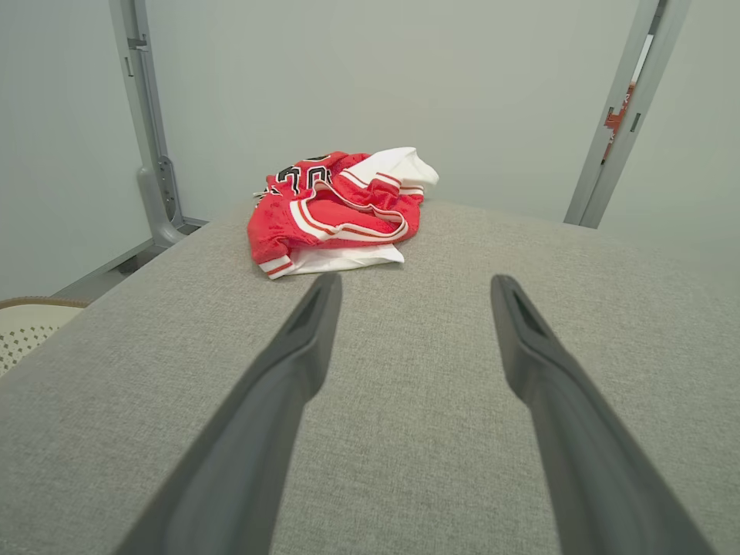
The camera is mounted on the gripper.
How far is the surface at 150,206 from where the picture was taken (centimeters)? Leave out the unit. 91.6
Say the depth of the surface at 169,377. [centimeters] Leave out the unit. 25.2
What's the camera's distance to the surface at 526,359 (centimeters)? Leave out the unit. 7.5
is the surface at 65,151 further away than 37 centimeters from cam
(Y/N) Y
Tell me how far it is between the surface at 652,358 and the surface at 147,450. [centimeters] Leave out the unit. 34.6
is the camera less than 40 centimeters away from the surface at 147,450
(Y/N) Y
